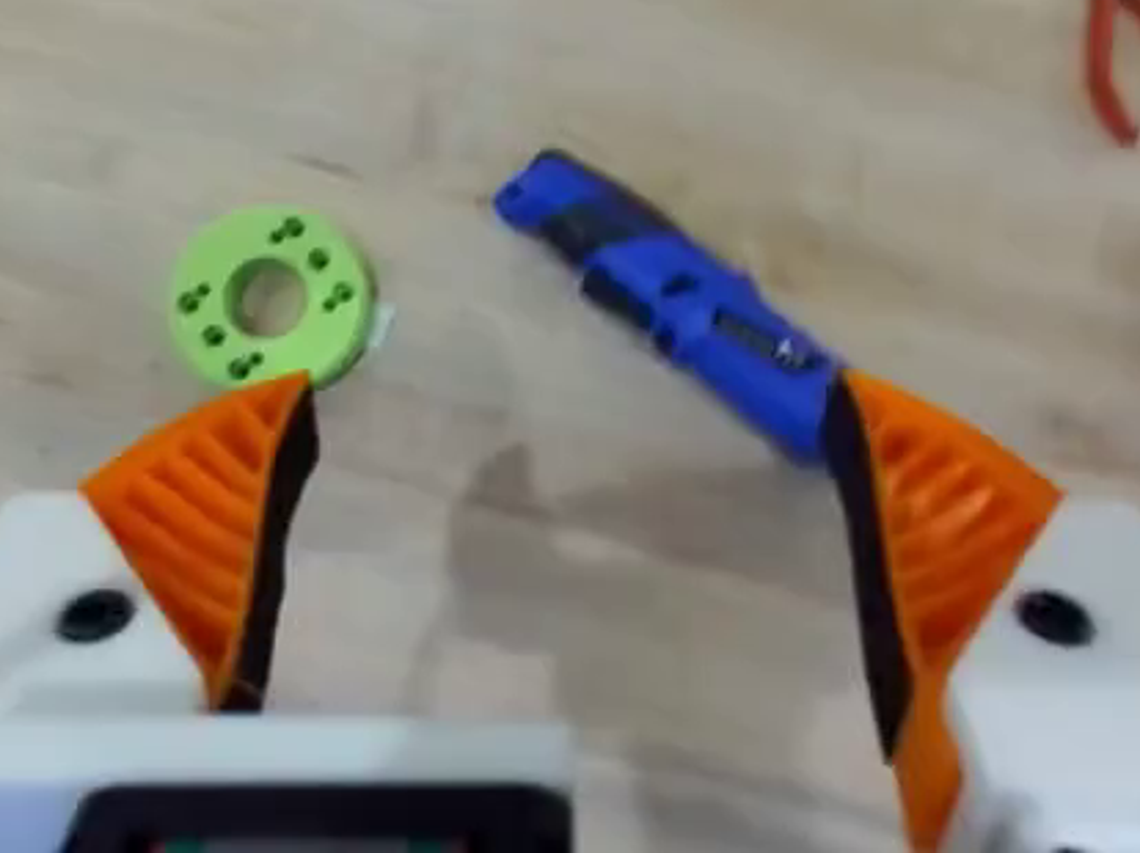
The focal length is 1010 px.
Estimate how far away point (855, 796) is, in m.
0.436
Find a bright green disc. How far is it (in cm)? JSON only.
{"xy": [268, 235], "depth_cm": 45.4}
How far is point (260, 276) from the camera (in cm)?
46.9
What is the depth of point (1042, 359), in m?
0.472
